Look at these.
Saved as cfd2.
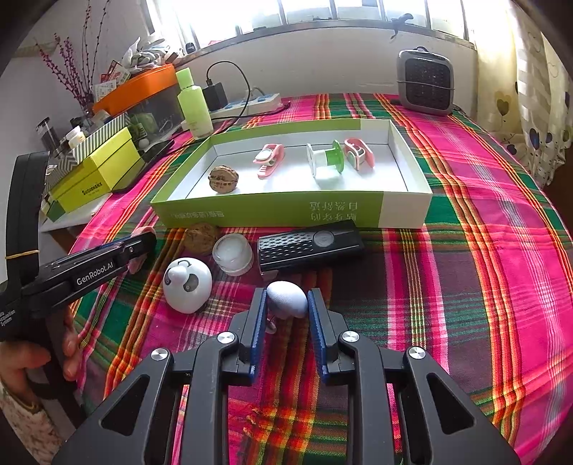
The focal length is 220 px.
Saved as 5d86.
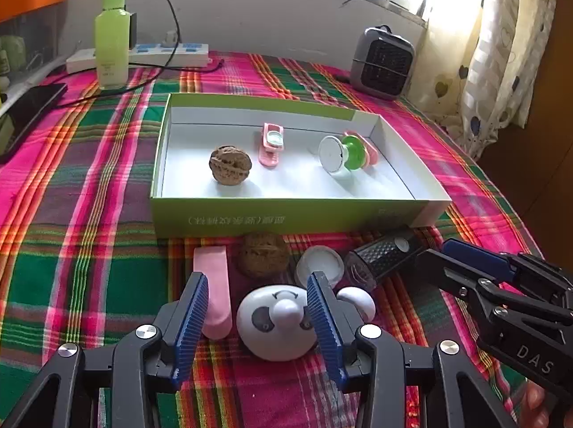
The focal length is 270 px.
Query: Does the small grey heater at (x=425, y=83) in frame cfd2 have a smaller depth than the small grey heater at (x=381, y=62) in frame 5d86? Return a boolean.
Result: true
